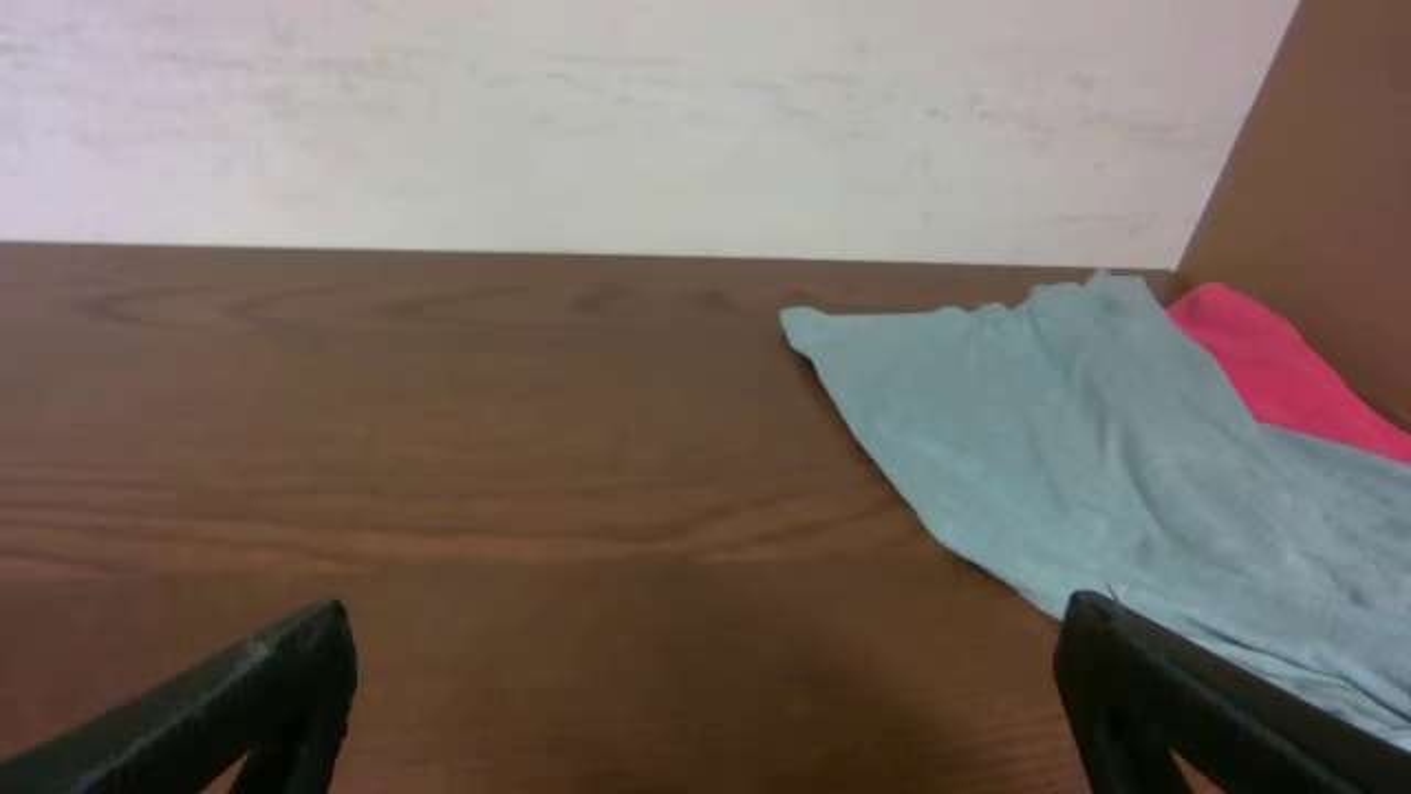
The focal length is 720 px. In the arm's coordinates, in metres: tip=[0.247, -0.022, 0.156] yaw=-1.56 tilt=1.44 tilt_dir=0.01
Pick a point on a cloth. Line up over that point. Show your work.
Cloth: pixel (1061, 433)
Spot straight below the gripper: below the image
Offset right in the image ≈ 0.222 m
Offset up in the image ≈ 0.291 m
Image right, in the arm's axes = (cos(yaw), sin(yaw)) = (cos(-1.56), sin(-1.56)) = (0.011, -1.000)
Image up, in the arm's axes = (-sin(yaw), cos(yaw)) = (1.000, 0.011)
Move = offset right × image right + offset up × image up = 0.222 × (0.011, -1.000) + 0.291 × (1.000, 0.011) = (0.293, -0.219) m
New position = tip + move = (0.247, -0.022) + (0.293, -0.219) = (0.540, -0.241) m
Distance to move = √(0.293² + (-0.219)²) = 0.366 m
Lined up to begin with (within 0.02 m)? 0.366 ≥ 0.02, so no
